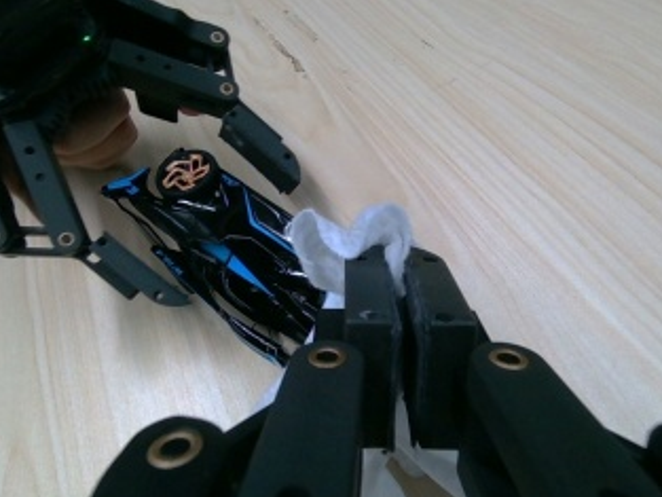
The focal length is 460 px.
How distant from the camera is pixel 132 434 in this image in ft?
0.57

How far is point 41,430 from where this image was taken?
181mm

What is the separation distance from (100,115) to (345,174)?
4.58 inches

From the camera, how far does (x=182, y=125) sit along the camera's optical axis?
0.28 m

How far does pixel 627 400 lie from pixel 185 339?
0.17 metres

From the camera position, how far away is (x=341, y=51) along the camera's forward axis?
1.016 ft

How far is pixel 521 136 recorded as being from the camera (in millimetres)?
236

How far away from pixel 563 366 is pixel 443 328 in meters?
0.12

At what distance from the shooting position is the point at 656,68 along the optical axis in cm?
25.1

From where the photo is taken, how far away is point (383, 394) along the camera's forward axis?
3.02 inches

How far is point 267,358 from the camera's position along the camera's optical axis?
180 mm

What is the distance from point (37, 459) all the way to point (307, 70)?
0.25 metres

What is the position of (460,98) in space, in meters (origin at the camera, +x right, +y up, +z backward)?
(0.074, 0.086, -0.262)

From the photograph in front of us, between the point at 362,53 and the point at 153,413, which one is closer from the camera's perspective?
the point at 153,413

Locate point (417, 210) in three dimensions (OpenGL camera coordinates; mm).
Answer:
(41, 18, -217)

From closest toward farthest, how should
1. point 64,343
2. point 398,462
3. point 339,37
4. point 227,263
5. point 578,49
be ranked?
point 398,462 < point 227,263 < point 64,343 < point 578,49 < point 339,37

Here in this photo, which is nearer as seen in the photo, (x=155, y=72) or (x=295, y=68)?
(x=155, y=72)

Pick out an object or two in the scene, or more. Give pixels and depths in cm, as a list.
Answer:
- white wipe [352,242]: 11.2 cm
